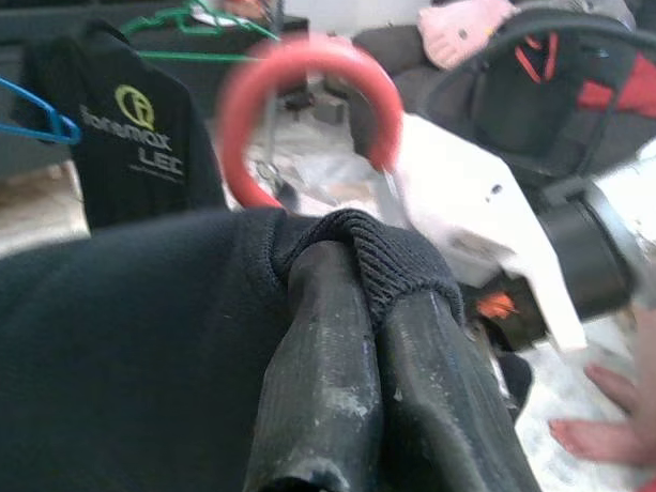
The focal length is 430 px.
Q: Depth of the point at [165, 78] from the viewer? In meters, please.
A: 0.663 meters
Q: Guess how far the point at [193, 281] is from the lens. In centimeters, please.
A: 11.5 centimeters
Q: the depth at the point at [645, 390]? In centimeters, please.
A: 85.6 centimeters
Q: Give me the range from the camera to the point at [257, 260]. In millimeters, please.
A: 103 millimeters
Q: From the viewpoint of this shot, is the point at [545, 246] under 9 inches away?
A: Yes
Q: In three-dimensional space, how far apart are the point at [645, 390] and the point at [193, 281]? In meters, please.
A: 1.041 meters
